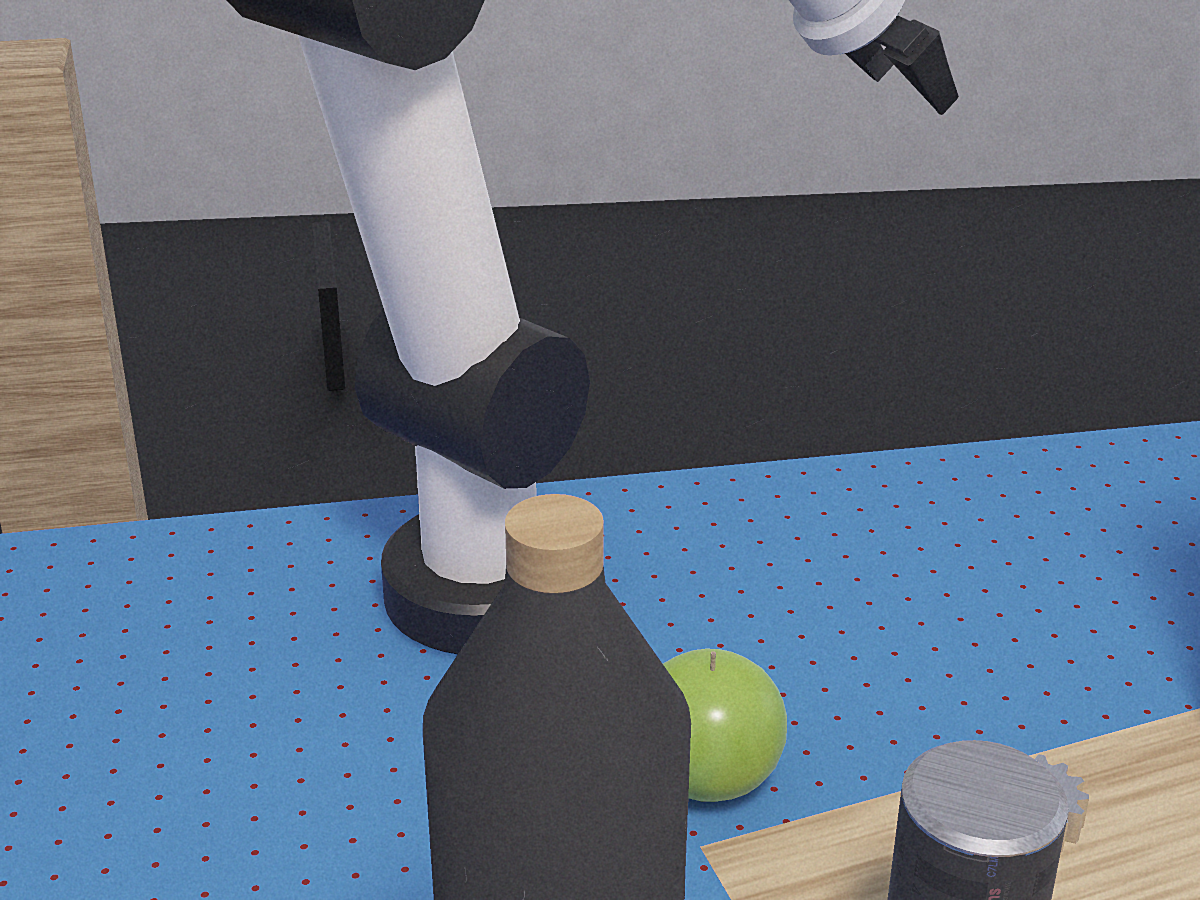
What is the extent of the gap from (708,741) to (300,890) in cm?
20.4

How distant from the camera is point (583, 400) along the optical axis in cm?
94.7

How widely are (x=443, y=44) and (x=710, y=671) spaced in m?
0.32

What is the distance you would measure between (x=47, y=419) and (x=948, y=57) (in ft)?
7.67

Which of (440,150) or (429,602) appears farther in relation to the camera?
(429,602)

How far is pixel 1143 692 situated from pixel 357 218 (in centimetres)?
48.6

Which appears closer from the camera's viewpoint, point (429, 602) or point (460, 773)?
point (460, 773)

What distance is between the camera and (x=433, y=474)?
3.094 ft

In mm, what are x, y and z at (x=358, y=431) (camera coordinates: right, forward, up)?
(-399, 2915, 31)

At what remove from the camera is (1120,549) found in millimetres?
1062

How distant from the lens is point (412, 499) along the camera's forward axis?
110.6 cm

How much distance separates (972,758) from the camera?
2.378 feet

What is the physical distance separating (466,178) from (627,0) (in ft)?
9.01

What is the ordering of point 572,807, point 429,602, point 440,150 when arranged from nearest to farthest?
1. point 572,807
2. point 440,150
3. point 429,602

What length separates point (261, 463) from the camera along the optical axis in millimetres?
2831

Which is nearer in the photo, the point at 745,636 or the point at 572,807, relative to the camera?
the point at 572,807

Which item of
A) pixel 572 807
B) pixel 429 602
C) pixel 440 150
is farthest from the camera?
pixel 429 602

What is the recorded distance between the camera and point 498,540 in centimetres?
96.1

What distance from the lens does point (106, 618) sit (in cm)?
100.3

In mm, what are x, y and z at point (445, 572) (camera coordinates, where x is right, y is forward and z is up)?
(-85, 975, -68)

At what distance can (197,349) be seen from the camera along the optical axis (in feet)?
10.34

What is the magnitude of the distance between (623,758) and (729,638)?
1.468 ft

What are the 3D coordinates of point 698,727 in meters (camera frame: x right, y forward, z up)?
(0.047, 0.837, -0.132)
